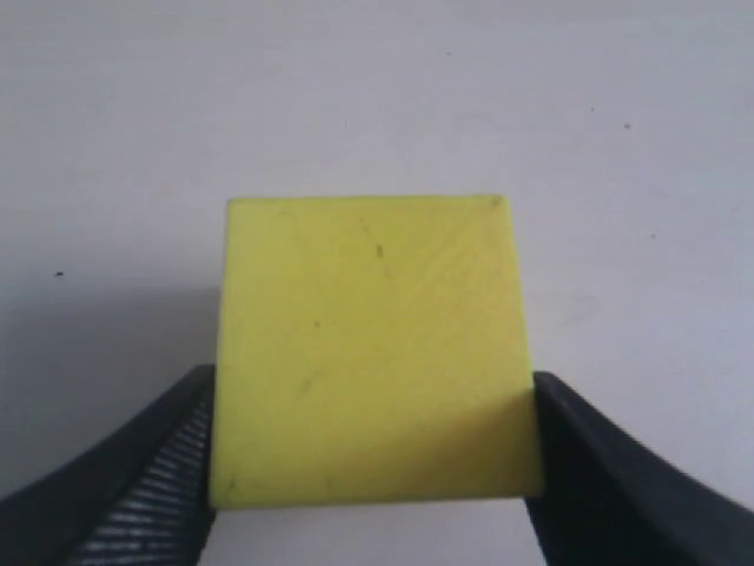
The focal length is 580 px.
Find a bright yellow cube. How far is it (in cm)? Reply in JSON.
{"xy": [375, 370], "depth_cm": 9.8}
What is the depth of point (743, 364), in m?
0.176
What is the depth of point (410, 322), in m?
0.101
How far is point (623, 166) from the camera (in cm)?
19.8
